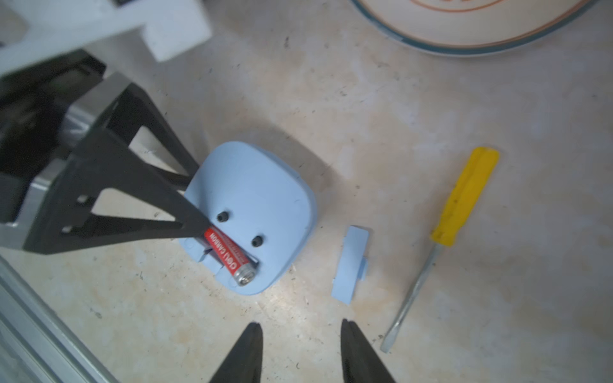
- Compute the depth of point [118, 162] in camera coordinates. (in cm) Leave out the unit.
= 9.8
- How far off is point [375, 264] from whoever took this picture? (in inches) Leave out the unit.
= 6.8
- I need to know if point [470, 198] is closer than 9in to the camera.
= Yes.
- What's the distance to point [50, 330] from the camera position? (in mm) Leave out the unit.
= 221
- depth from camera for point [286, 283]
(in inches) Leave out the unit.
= 7.2
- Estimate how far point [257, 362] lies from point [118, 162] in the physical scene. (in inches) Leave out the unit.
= 4.0
